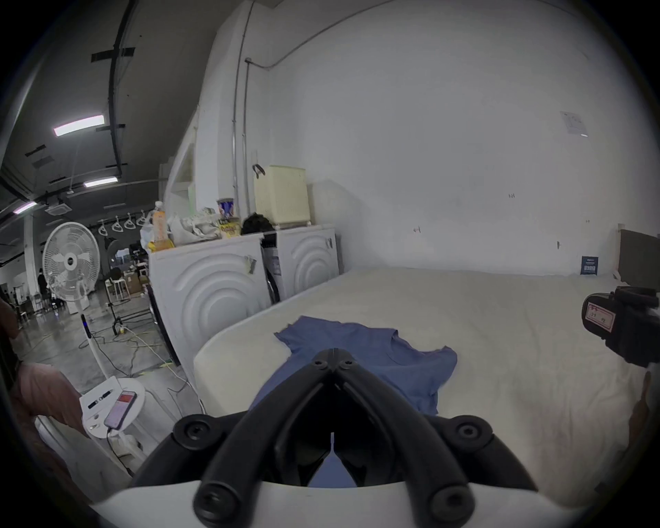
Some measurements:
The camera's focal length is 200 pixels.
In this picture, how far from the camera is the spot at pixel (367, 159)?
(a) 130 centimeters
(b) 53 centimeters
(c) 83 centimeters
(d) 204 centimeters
(a)

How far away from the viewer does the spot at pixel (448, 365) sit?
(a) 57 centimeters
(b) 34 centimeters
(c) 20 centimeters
(b)

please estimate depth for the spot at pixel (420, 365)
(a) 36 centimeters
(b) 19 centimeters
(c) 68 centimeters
(a)

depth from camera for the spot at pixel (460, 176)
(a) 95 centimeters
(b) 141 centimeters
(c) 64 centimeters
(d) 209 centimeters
(a)

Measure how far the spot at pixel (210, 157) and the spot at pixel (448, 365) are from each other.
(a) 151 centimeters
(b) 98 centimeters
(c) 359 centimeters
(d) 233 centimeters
(d)

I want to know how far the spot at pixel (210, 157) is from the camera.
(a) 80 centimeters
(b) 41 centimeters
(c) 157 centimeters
(c)

